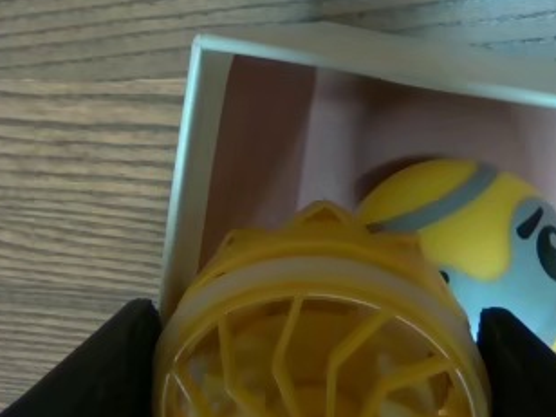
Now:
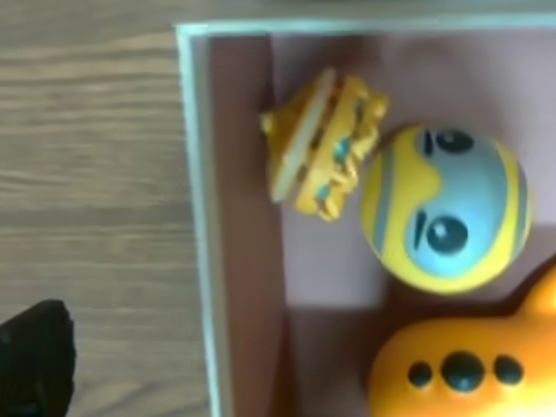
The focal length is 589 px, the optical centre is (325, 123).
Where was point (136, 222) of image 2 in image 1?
hidden
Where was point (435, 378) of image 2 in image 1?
out of view
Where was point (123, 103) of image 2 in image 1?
[147, 161]
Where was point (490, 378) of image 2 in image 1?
out of view
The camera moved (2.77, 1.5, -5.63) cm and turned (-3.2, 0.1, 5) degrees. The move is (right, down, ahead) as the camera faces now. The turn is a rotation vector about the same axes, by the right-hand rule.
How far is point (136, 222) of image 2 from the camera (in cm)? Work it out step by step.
In image 1: hidden, so can't triangulate
Depth by eye ≈ 26.1 cm
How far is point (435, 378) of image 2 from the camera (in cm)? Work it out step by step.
In image 1: out of view, so can't triangulate
Depth by eye ≈ 19.9 cm
